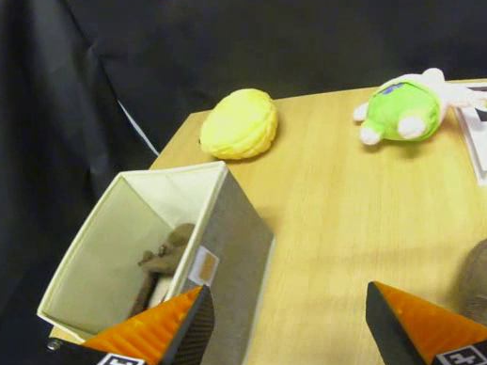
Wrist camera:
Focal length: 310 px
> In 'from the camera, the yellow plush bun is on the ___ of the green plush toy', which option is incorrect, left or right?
right
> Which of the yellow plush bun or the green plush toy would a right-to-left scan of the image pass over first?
the green plush toy
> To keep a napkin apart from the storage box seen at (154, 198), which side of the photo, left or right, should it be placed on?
right
